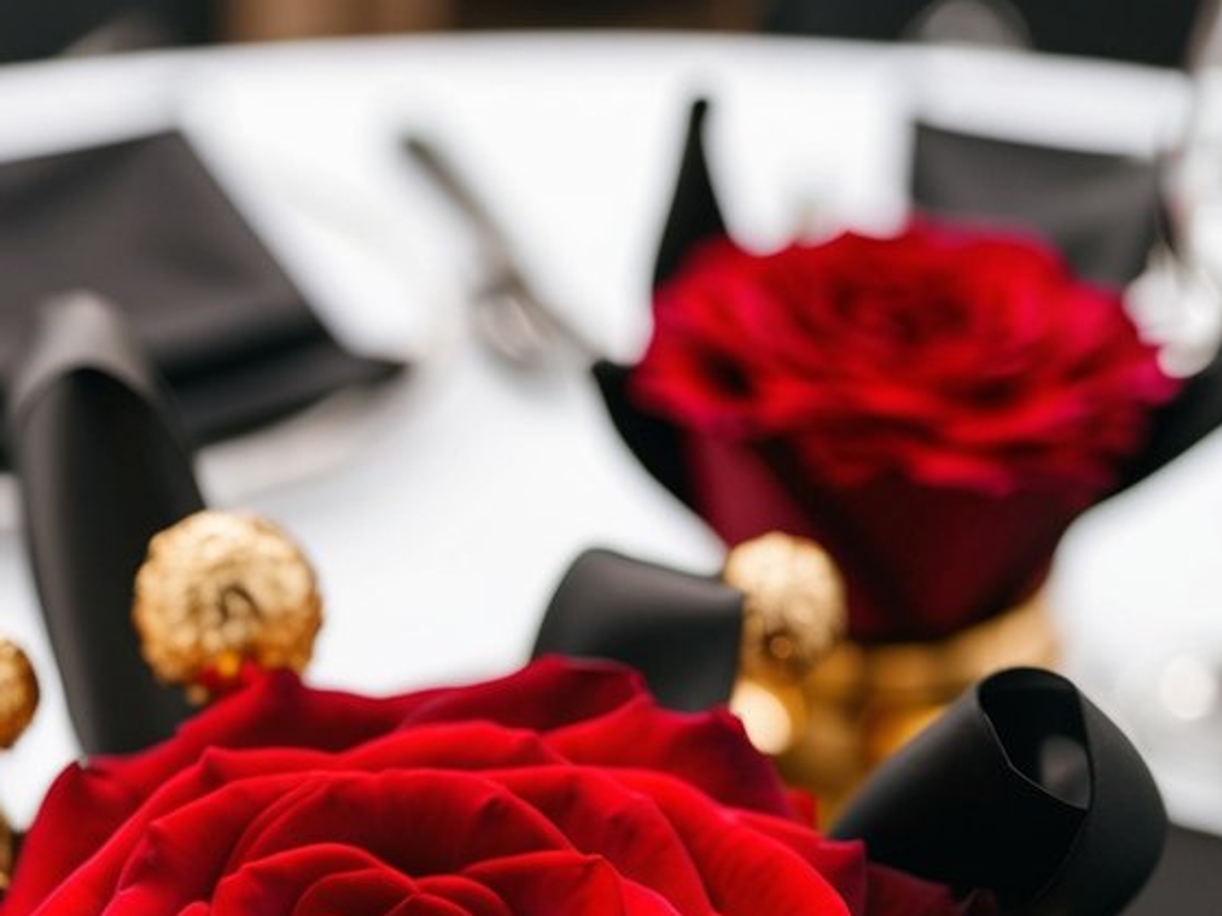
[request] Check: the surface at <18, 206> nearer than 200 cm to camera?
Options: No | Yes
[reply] Yes
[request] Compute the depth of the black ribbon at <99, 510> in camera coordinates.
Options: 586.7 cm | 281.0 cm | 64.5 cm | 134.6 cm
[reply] 64.5 cm
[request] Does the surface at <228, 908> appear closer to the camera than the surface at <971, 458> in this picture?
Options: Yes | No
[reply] Yes
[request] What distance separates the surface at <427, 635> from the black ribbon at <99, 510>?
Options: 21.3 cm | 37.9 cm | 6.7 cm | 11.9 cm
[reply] 21.3 cm
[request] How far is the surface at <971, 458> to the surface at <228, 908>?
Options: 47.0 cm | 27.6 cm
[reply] 27.6 cm
